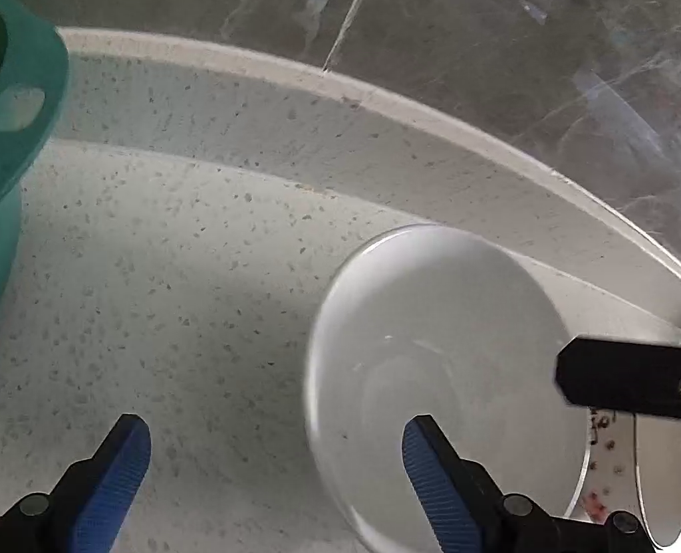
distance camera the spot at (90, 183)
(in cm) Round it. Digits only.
18
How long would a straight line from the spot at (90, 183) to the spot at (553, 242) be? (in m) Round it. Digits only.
0.31
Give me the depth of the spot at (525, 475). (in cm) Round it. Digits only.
15
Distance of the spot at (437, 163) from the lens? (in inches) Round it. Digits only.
9
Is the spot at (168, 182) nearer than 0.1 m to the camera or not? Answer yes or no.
no
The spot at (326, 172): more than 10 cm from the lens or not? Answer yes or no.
yes
